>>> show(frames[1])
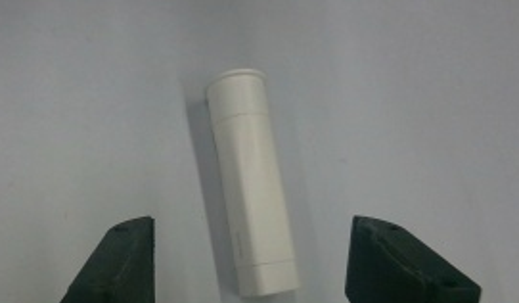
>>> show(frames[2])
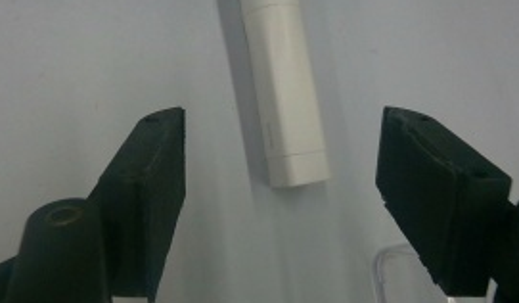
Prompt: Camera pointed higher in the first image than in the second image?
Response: yes

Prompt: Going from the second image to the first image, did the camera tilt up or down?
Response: up

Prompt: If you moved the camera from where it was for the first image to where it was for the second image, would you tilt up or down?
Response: down

